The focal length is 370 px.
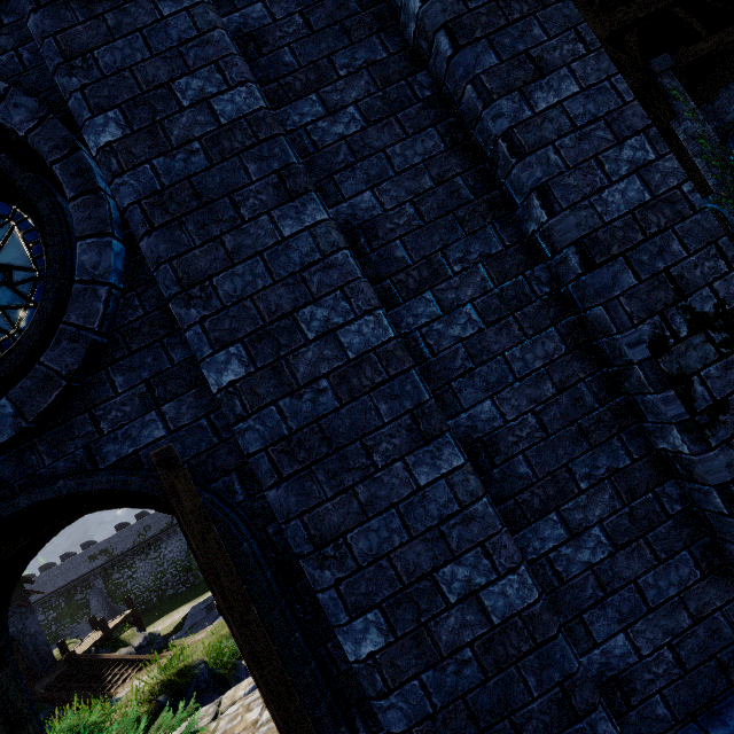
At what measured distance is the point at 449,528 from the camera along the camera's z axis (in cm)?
184

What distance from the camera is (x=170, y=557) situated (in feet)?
152

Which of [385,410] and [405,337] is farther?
[405,337]

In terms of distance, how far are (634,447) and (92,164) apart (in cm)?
376

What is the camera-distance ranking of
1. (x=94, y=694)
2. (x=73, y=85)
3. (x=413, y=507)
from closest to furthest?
(x=413, y=507)
(x=73, y=85)
(x=94, y=694)

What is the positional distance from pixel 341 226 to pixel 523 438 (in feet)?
5.60

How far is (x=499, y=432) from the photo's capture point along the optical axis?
7.17ft

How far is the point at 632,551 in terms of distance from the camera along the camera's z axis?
2.13 metres

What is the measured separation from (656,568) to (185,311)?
3.01m

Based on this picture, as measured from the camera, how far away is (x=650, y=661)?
81.7 inches

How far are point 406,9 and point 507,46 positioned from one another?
2.30ft

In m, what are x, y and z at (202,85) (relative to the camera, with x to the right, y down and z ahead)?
(-0.92, -1.58, 2.05)

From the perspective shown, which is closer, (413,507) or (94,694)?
(413,507)

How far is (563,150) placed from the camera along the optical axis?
2.07 metres

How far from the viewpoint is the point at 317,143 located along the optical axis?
2.35 metres

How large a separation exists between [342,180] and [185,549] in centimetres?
5547

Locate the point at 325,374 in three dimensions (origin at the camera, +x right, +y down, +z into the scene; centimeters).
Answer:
(-22, 4, 190)

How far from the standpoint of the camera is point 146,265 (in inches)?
91.9

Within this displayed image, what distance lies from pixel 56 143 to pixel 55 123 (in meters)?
0.14

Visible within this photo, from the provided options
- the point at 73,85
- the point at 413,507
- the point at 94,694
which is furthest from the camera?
the point at 94,694

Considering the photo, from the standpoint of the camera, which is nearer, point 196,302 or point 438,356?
point 196,302

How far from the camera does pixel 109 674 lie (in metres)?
21.9

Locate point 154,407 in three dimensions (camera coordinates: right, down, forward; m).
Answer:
(-1.30, 0.25, 2.24)
